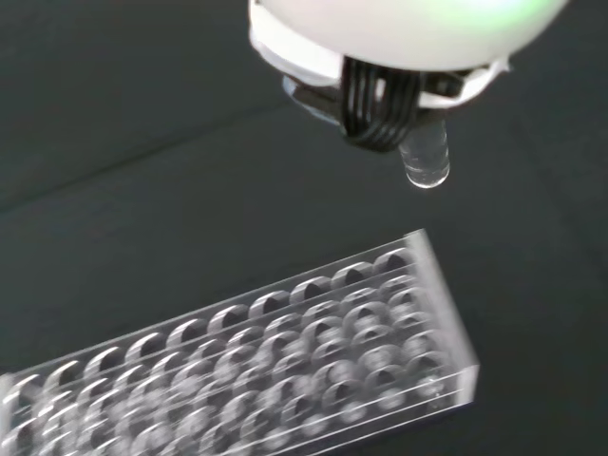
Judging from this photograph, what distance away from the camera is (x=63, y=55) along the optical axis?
0.58 metres

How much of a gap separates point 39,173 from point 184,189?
139 millimetres

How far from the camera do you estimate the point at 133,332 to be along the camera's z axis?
0.41 metres

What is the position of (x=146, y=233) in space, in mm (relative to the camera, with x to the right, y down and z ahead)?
(-125, 3, 453)

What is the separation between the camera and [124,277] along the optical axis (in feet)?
1.43

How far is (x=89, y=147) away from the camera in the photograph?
1.673 ft

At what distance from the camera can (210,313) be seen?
404 mm

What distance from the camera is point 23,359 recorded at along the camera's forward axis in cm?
41.8

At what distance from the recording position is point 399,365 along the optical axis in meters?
0.36

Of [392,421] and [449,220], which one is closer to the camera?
[392,421]

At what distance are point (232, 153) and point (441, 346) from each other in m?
0.23

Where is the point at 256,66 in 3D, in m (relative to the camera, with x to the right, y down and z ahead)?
(-0.044, -0.146, 0.520)

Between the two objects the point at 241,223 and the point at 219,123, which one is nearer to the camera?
the point at 241,223

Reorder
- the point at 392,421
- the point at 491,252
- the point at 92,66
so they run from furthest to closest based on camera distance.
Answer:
the point at 92,66 → the point at 491,252 → the point at 392,421

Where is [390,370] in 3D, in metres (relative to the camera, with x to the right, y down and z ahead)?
(0.052, 0.088, 0.358)

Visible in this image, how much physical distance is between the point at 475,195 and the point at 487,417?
15.3 cm

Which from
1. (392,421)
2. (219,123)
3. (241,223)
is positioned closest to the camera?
(392,421)

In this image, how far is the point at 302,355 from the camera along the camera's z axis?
14.70 inches

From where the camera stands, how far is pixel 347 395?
35.6 cm

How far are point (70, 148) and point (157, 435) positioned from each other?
0.901ft

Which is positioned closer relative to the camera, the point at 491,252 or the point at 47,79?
the point at 491,252

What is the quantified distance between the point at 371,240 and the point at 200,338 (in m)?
0.14

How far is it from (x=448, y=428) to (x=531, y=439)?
45 millimetres
